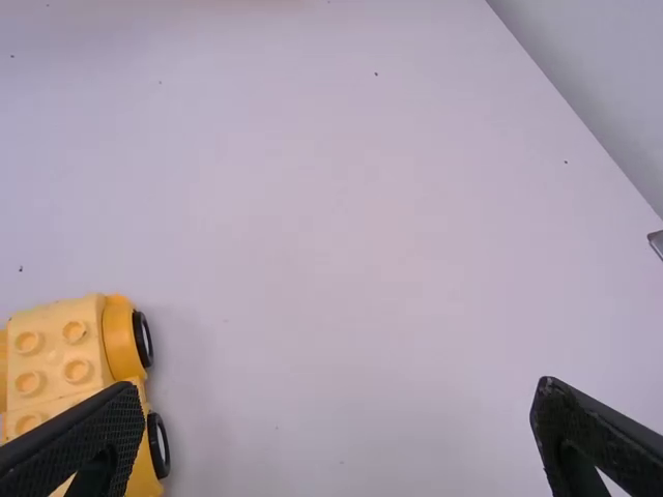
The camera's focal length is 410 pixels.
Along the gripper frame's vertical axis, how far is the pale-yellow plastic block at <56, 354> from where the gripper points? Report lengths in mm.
down: 33 millimeters
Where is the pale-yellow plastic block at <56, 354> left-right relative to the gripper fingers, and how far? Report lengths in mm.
left: 110 millimeters
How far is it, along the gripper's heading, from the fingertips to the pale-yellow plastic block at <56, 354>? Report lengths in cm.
approx. 5.5 centimeters
